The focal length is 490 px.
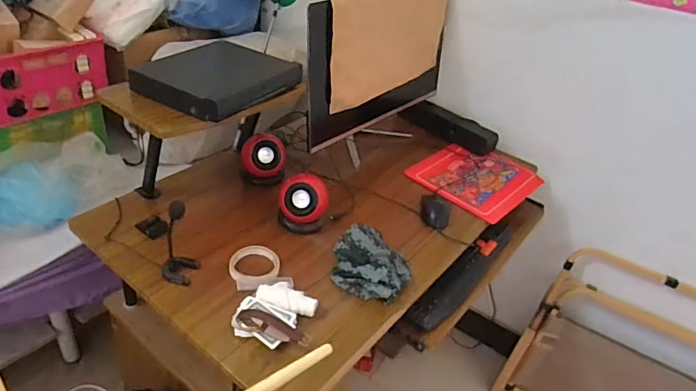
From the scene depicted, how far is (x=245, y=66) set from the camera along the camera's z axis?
5.073ft

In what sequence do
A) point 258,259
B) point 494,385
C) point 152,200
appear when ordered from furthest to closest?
1. point 494,385
2. point 152,200
3. point 258,259

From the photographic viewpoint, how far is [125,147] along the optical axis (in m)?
1.358

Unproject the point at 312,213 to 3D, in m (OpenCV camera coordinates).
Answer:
(-0.077, 0.038, 0.983)

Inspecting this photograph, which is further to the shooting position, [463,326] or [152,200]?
[463,326]

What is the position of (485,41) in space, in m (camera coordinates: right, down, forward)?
(0.367, -0.419, 1.387)

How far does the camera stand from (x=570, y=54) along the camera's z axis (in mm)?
1323

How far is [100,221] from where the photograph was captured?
930 millimetres

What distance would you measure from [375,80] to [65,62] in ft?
2.554

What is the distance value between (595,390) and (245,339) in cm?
115.7

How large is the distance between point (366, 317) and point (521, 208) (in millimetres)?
624

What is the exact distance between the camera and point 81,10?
120.2cm

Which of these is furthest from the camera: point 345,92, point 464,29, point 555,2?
point 464,29

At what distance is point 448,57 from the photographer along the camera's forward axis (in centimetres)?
144.3

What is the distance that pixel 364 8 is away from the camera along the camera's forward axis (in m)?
1.094

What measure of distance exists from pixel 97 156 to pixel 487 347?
137.0 centimetres

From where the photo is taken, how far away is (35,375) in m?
1.446

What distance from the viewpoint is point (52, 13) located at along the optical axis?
45.61 inches

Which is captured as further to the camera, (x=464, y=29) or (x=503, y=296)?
(x=503, y=296)

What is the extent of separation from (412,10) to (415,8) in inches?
0.60

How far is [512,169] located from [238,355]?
886 millimetres

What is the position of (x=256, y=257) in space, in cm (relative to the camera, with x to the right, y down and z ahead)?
(-17.5, 11.7, 89.9)

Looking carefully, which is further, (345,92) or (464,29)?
(464,29)
